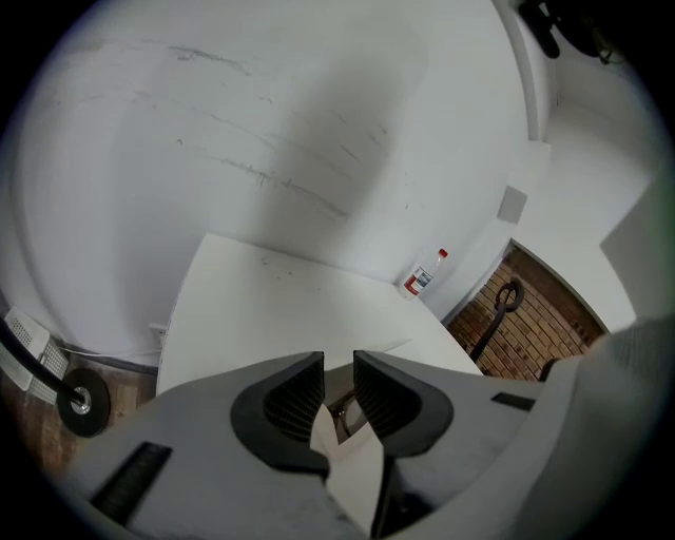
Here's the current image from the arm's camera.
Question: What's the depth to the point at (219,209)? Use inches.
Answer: Looks like 10 inches.

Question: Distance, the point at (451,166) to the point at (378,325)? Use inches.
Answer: ~21 inches

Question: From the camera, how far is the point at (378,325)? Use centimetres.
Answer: About 34 centimetres.

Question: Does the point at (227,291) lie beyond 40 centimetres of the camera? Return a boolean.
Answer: False

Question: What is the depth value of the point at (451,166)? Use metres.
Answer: 0.40 metres.

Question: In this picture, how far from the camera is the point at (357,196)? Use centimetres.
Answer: Estimated at 35 centimetres.

